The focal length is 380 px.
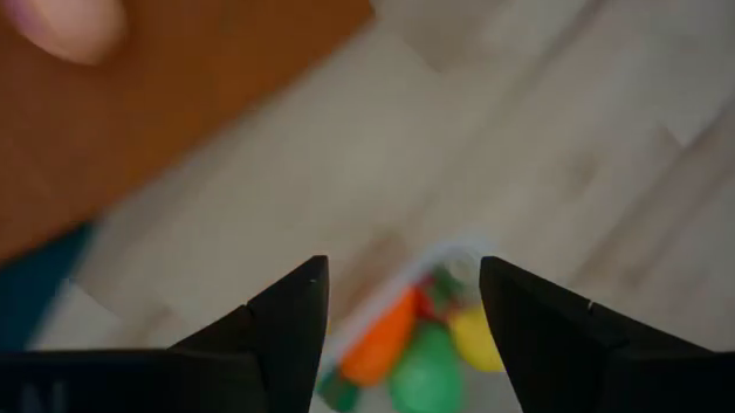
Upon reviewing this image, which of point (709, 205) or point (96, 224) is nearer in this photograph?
point (96, 224)

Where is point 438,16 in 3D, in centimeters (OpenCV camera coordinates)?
(5.0, -13.4, 26.8)

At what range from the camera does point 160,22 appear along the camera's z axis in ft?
0.773

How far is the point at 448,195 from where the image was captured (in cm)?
27.5

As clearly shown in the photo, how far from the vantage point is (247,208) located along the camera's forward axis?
25.4cm

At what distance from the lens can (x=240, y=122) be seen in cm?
25.2

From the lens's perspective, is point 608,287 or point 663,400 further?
point 608,287

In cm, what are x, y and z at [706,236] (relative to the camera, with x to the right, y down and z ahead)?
(28.4, 2.6, 31.1)

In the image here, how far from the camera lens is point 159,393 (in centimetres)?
3.6

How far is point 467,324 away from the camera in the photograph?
244 millimetres

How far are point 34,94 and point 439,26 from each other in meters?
0.259

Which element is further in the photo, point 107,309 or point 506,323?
point 107,309

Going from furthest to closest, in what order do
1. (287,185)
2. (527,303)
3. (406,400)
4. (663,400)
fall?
(287,185) → (406,400) → (527,303) → (663,400)

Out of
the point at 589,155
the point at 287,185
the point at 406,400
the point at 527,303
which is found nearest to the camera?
the point at 527,303

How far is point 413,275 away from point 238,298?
0.401ft

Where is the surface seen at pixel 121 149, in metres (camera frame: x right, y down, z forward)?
(-0.153, -0.036, 0.236)

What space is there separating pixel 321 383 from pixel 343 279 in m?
0.068

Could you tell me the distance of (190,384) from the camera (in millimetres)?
40

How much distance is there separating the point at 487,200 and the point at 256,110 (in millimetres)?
175

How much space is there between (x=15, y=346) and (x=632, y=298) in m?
0.440

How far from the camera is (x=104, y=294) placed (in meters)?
0.242

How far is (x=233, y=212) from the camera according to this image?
9.95 inches

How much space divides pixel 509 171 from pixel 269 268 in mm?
187
